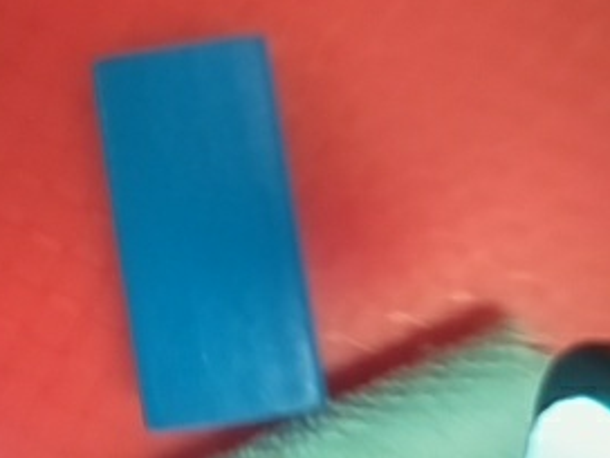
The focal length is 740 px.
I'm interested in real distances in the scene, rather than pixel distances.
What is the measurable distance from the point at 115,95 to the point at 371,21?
47 millimetres

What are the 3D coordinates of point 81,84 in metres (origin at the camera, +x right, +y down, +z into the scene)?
(-0.039, -0.025, 0.127)

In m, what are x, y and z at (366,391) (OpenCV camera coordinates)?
(0.011, 0.028, 0.131)

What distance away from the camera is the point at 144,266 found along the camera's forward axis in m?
0.121

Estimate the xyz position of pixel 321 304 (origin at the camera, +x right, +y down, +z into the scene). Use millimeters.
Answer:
(3, 13, 132)

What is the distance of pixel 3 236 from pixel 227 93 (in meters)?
0.047

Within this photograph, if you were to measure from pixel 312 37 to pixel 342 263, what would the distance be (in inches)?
1.60

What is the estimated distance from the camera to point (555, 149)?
135mm

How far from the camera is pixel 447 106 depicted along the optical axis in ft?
0.436

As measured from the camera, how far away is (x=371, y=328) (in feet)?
0.436

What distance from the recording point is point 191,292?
122 millimetres

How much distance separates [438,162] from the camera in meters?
0.133

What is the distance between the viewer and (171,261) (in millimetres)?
121

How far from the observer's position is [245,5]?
0.129 meters

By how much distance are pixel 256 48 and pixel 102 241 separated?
0.043 metres

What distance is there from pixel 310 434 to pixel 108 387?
1.40 inches

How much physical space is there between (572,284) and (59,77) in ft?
0.324

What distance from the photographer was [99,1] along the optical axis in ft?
0.416
